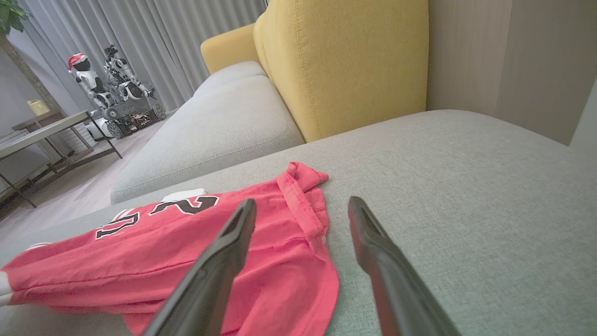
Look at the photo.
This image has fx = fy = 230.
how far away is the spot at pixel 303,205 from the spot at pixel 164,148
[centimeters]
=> Roughly 60.8 centimeters.
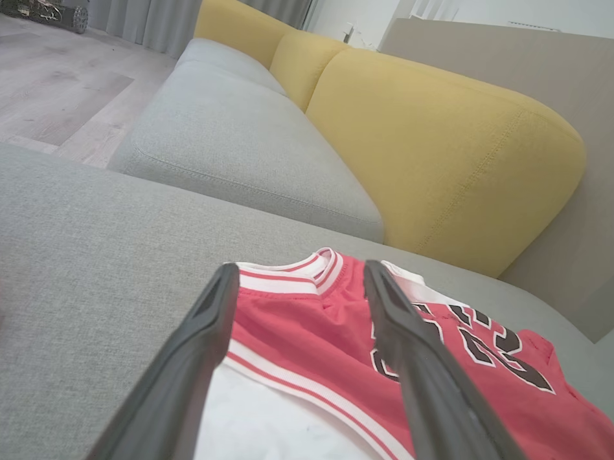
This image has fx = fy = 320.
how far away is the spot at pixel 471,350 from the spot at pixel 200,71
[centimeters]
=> Roughly 122.0 centimeters.
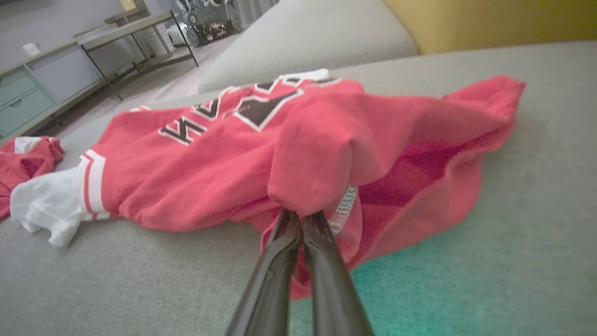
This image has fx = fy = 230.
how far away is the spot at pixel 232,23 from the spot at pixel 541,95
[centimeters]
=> Roughly 338.3 centimeters.
